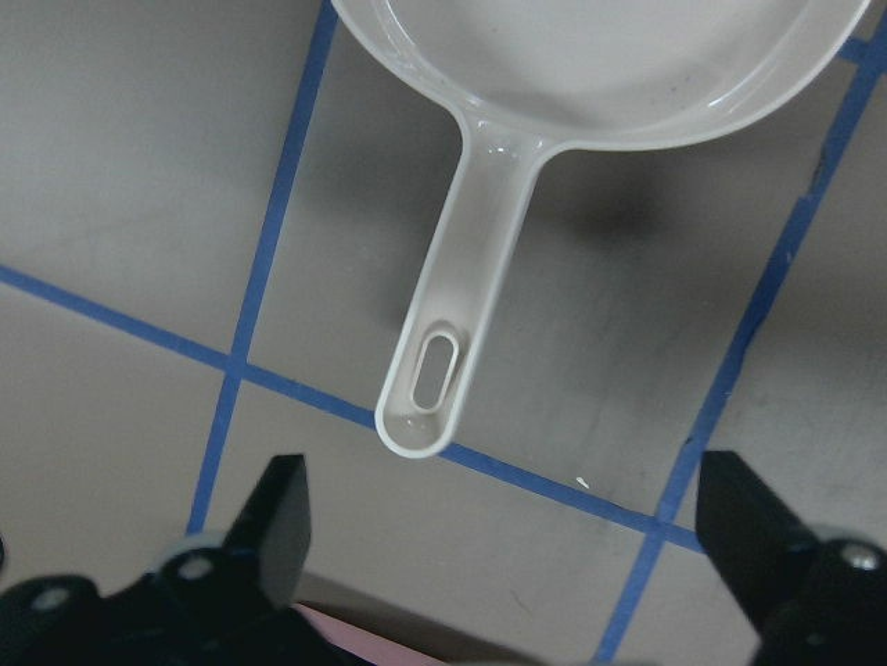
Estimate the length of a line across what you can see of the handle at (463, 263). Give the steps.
Physical span ≈ 16.0 cm
Opposite edges: (402, 454), (507, 128)
Apparent span = sqrt((507 - 402)^2 + (454 - 128)^2) = 342 px
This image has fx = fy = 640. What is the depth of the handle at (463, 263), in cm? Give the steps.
Distance from the camera = focal length * physical span / apparent span = 640 * 16.0 / 342 = 29.9 cm
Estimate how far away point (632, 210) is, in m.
0.31
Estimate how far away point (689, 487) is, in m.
0.31
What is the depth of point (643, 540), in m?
0.32
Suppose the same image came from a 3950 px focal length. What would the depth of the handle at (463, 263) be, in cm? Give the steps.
Distance from the camera = focal length * physical span / apparent span = 3950 * 16.0 / 342 = 184.8 cm
